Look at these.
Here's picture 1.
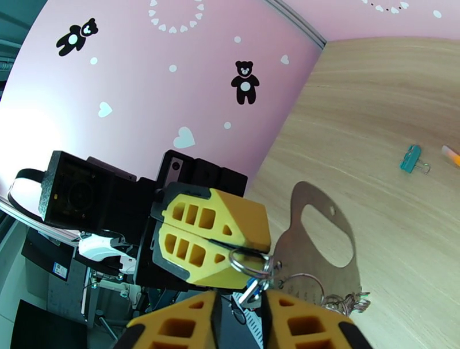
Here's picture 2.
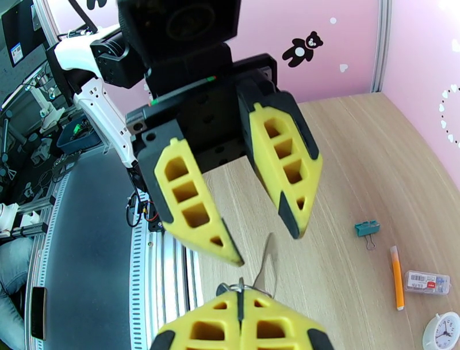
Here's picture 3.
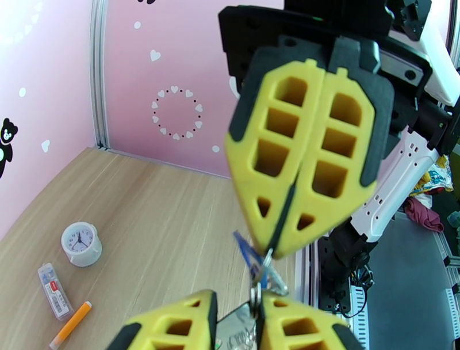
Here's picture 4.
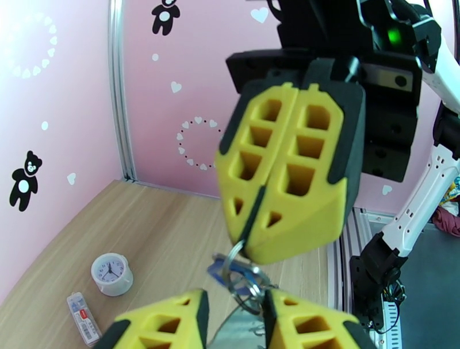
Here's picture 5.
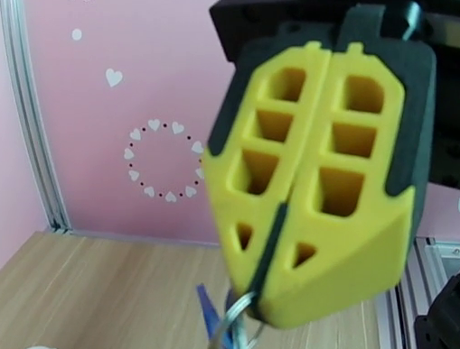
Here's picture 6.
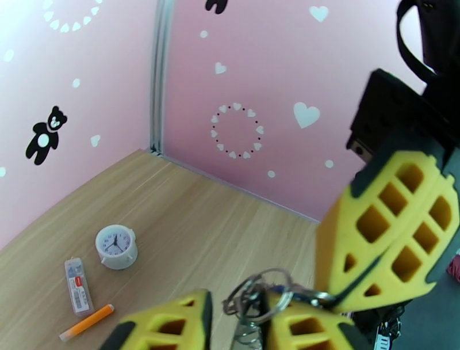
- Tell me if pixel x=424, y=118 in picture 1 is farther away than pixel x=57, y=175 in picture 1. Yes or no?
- Yes
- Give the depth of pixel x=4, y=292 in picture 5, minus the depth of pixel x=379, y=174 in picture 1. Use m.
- 0.169 meters
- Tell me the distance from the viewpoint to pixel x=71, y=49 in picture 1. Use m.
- About 0.512 meters
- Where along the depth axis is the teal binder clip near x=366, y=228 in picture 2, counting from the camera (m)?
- About 0.432 meters
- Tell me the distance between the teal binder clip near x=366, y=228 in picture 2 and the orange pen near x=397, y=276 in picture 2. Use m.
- About 0.124 meters
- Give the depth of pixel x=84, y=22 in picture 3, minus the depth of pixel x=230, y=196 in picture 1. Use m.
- 0.354 meters
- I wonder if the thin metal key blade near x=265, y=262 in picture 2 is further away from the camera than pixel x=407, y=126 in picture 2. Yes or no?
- No
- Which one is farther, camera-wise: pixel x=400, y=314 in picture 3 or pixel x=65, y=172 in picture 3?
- Pixel x=65, y=172 in picture 3
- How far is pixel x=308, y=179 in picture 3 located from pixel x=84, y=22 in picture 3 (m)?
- About 0.790 meters
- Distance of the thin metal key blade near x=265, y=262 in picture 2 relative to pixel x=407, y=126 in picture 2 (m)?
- About 0.613 meters
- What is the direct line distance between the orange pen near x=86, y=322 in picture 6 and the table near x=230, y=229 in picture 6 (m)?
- About 0.381 meters
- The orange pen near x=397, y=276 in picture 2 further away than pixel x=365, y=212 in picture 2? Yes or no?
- No
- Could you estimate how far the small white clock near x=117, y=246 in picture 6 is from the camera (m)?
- About 0.424 meters
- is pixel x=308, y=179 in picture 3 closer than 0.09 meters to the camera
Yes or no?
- Yes
